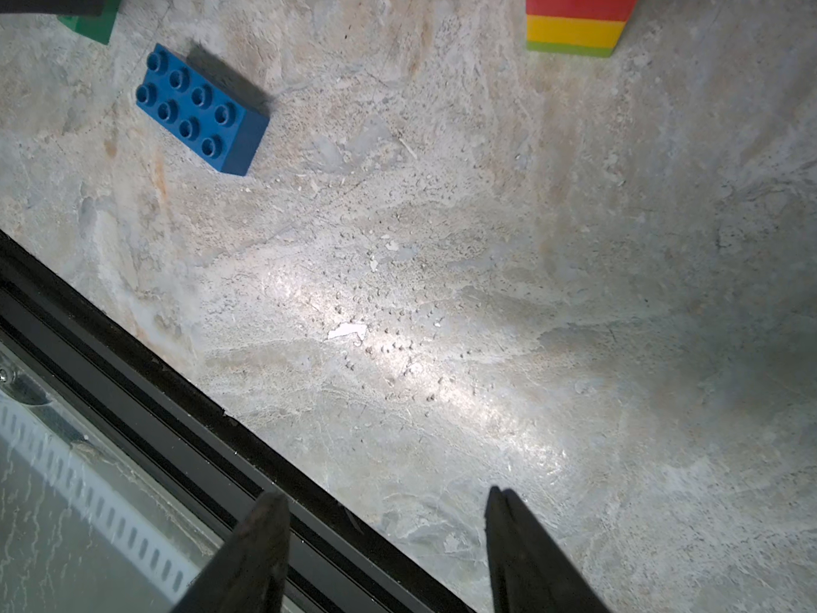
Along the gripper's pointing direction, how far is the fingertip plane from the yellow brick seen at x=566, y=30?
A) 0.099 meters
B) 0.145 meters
A) 0.099 meters
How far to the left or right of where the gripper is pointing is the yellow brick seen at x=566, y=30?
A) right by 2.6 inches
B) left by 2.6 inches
A) right by 2.6 inches
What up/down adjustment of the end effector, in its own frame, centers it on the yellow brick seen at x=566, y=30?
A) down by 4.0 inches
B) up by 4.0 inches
B) up by 4.0 inches
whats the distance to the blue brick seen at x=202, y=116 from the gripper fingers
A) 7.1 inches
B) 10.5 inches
A) 7.1 inches
